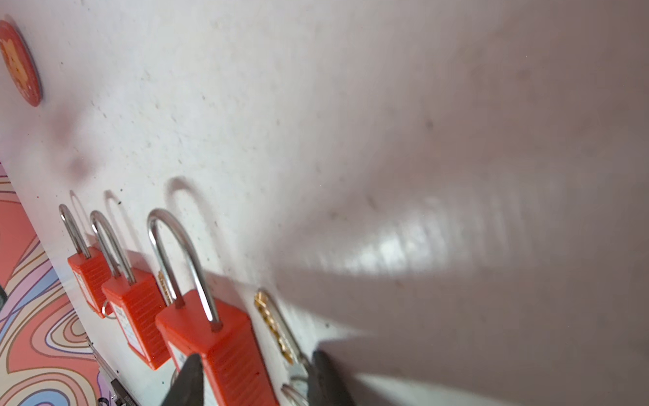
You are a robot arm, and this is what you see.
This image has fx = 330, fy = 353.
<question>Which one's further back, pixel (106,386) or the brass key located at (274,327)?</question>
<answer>pixel (106,386)</answer>
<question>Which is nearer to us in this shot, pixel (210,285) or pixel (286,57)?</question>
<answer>pixel (286,57)</answer>
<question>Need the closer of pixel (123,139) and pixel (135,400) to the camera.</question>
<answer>pixel (123,139)</answer>
